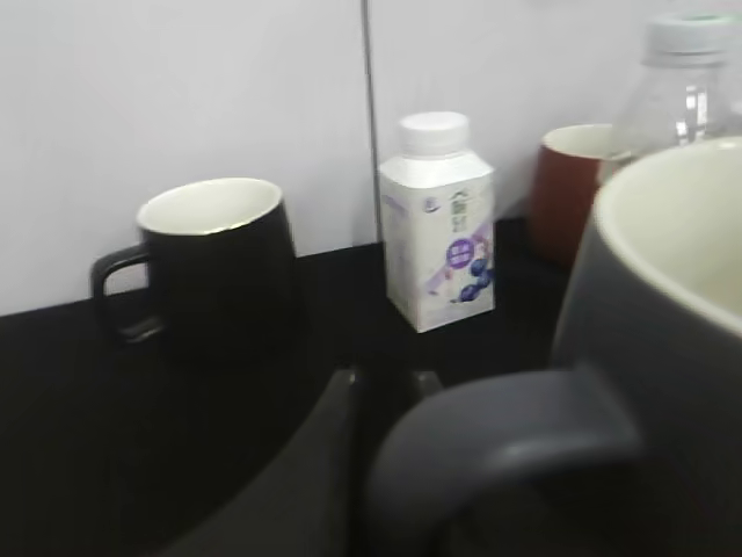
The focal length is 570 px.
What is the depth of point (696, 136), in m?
0.249
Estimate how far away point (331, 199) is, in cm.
42.7
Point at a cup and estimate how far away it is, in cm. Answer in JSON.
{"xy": [215, 250], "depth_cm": 29.4}
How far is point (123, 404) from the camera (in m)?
0.301
